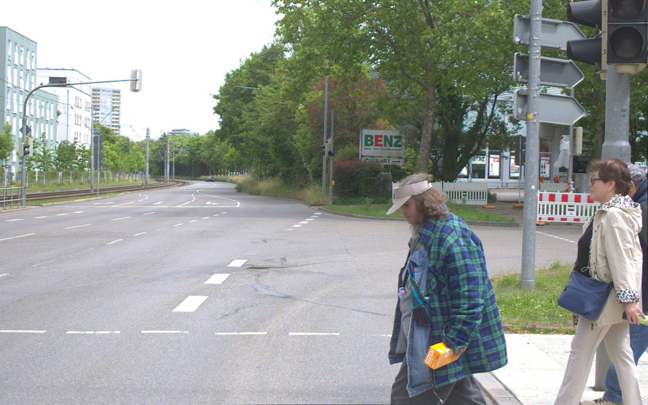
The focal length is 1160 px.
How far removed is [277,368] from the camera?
9.32m

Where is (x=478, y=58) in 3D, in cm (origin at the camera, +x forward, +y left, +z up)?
(4177, -567, 501)

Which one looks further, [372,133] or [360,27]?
[372,133]

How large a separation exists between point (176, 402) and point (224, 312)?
16.0 feet

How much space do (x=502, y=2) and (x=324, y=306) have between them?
27.3 m

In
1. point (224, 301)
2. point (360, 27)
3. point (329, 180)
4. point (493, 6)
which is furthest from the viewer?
point (329, 180)

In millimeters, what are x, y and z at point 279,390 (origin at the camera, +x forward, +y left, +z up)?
(8304, 301, -1370)

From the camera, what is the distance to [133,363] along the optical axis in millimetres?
9393

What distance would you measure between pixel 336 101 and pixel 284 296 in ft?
143

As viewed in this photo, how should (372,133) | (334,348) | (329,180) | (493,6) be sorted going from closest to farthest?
(334,348)
(493,6)
(372,133)
(329,180)

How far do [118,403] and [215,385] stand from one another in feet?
3.27

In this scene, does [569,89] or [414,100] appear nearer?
[569,89]

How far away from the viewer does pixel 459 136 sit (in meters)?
53.7

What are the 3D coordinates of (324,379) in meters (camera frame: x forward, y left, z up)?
(8.83, -0.02, -1.37)

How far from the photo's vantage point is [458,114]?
53082 millimetres

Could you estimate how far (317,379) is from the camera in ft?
29.4

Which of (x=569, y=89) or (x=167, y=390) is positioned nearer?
(x=167, y=390)

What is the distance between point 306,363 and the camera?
9.62 metres

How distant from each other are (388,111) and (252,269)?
3469 centimetres

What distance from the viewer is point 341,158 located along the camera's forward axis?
51.3m

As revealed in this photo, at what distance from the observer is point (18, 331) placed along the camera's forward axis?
11098mm

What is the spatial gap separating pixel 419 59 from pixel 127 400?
1509 inches

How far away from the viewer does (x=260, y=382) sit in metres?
8.75
